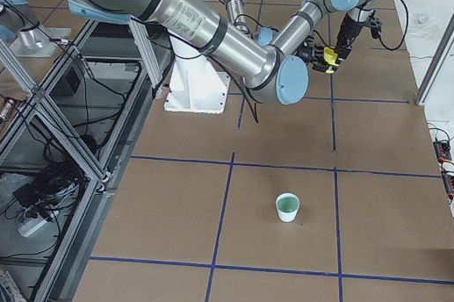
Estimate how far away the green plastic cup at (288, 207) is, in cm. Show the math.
Endpoints: (288, 192), (288, 222)
True span ~ 10.2 cm
Apparent span = 222 - 192 = 30 px
Focal length ~ 320 px
Depth = focal length * true span / apparent span = 320 * 10.2 / 30 = 108.8 cm
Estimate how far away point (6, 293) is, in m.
1.568
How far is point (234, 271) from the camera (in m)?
1.010
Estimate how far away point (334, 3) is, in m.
0.979
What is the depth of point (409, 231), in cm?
109.2
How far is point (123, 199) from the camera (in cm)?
115.4
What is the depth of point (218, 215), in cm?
112.3
